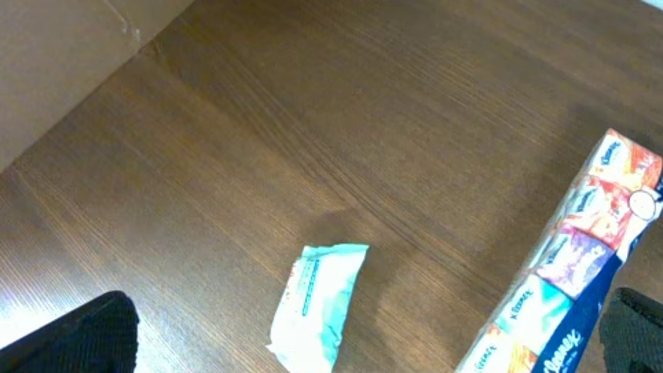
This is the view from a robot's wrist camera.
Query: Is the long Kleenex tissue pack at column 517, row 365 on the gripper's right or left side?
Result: Looks like right.
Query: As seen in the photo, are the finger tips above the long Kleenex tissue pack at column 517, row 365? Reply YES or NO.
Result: YES.
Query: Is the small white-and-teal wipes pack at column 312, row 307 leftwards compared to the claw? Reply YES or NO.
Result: YES.
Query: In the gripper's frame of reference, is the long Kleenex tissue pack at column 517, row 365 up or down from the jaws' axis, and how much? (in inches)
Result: Shift 9 inches down.
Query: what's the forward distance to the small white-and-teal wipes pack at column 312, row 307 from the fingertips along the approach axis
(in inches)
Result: Roughly 9 inches.
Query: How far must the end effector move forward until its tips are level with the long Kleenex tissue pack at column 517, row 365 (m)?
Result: 0.17 metres more.
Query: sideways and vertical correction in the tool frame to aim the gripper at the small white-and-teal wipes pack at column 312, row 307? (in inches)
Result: Move 3 inches left and 8 inches down.
